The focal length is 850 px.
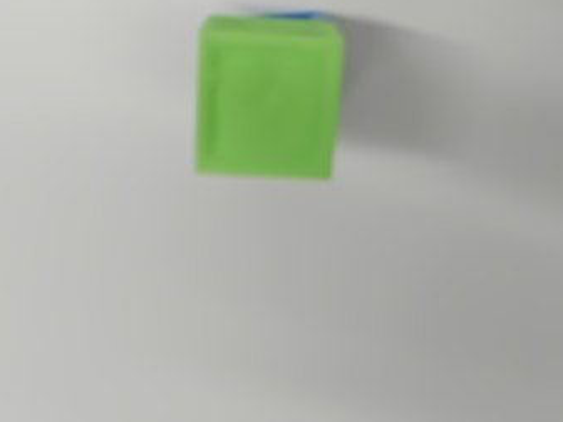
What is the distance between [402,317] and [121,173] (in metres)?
0.169

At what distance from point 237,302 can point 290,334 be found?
3.5cm

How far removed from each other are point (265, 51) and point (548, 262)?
22.1cm

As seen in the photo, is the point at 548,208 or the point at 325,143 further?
the point at 548,208

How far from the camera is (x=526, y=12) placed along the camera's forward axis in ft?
1.342

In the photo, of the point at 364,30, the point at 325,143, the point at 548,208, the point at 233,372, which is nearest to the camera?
the point at 325,143

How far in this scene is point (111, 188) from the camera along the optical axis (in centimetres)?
43.8

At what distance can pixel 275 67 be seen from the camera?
311 millimetres

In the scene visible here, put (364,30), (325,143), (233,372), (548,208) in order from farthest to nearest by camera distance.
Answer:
1. (233,372)
2. (548,208)
3. (364,30)
4. (325,143)

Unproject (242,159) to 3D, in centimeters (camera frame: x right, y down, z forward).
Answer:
(-1.5, -1.9, 32.2)

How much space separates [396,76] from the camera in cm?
41.9

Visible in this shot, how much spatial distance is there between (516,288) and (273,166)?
19.3cm

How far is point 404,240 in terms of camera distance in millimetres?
447

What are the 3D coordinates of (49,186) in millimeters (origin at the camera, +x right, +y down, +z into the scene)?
(-120, -13, 437)

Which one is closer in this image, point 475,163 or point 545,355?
point 475,163

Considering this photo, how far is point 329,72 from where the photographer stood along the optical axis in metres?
0.312

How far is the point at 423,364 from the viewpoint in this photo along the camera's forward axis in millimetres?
470

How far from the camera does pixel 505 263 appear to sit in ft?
1.479

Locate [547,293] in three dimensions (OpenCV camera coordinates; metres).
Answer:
(0.142, 0.044, 0.456)

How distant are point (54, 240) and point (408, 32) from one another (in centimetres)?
21.1

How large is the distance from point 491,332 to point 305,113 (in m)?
0.207

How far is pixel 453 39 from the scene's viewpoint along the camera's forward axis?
1.356 feet

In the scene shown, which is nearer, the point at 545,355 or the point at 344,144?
the point at 344,144
